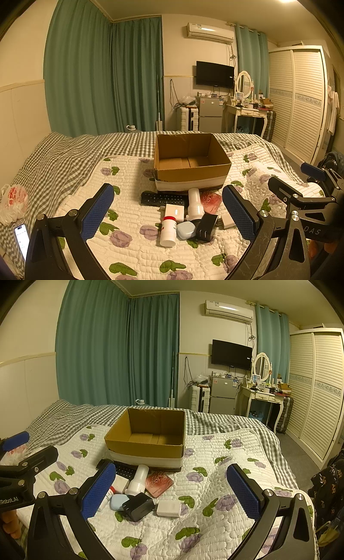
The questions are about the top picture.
If I'm looking through this camera, how far away is the open cardboard box near 189,170? (Unit: cm)
Answer: 32.9
Relative to the spot at 130,185, how far back does the spot at 248,130 sit? (Unit: cm)
Answer: 170.9
Which is nearer to the camera, would you say: the spot at 261,113 or the spot at 200,240?
Answer: spot at 200,240
Report the depth value at the spot at 67,229. (Unit: cm)
Answer: 4.9
What's the distance from my viewpoint to the spot at 130,127? (Unit: cm)
Answer: 176.9
Estimate depth: the spot at 146,140. (Unit: cm)
Answer: 64.7
